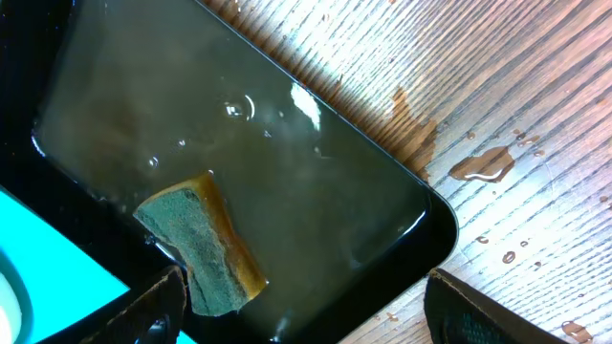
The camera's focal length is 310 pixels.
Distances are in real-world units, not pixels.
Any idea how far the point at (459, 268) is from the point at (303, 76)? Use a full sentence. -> The distance from the point at (459, 268) to the point at (303, 76) is 15.5cm.
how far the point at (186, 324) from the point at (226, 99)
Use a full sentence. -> Measured point to point, the point at (186, 324) and the point at (226, 99) are 16.1cm apart.
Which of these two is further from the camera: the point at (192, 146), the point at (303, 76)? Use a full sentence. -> Between the point at (303, 76) and the point at (192, 146), the one that lies farther from the camera is the point at (192, 146).
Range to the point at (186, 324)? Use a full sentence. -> The image puts the point at (186, 324) at a depth of 22.1cm.
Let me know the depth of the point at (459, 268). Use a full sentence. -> The distance between the camera and the point at (459, 268) comes out to 19.6cm.
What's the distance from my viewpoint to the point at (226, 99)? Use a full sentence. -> The z-distance from the camera to the point at (226, 99) is 19.6cm.
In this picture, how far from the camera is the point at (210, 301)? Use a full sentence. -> Along the camera's viewing axis, the point at (210, 301) is 21.5cm out.
